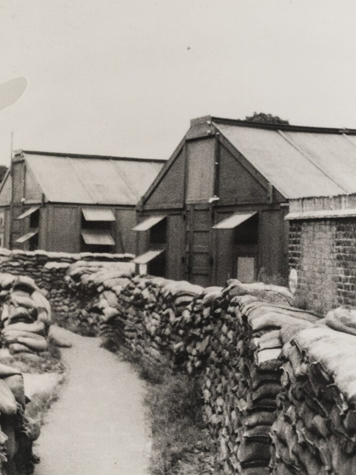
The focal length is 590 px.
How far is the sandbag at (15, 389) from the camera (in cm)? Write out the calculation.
Edge pixels: (5, 377), (24, 406)
Actual size ≈ 44.8 cm
Size in the image = √((24 − 5)² + (406 − 377)²) = 35 px
Distance from the camera = focal length × actual size ÷ size in the image = 590 × 44.8 ÷ 35 = 755.2 cm
